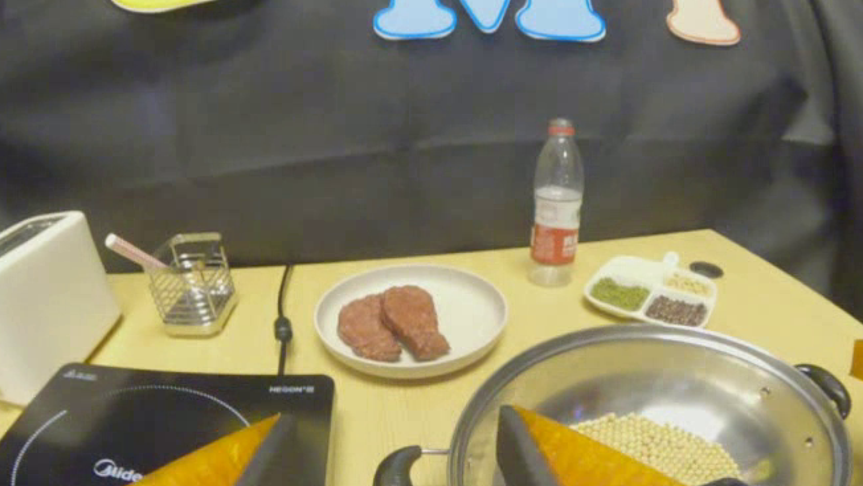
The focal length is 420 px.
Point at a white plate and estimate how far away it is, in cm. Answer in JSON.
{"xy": [467, 298], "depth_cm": 50.9}
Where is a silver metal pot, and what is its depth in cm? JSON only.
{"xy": [679, 374], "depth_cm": 27.1}
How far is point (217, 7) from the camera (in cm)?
48.6
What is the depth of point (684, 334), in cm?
28.1
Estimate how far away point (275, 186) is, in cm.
60.0
